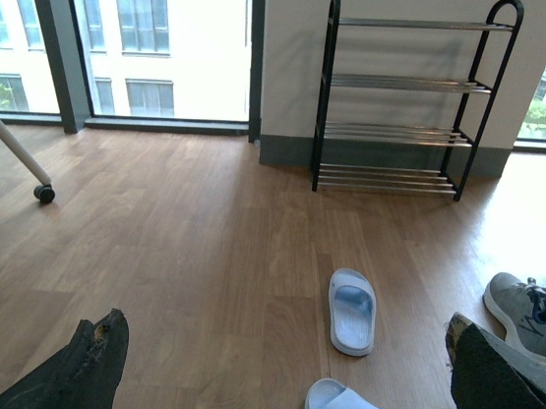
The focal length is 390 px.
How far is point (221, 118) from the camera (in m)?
1.994
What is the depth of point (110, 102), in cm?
208.8
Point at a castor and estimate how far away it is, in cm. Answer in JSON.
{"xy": [44, 194], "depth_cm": 122.7}
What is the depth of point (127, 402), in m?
0.650
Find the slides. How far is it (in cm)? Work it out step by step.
Position in the image: (352, 310)
Endpoints: (330, 312), (375, 312)
Span in pixels = 375 − 330 = 45 px
True span ≈ 8.9 cm
Depth = focal length × true span ÷ span in pixels = 390 × 8.9 ÷ 45 = 77.1 cm
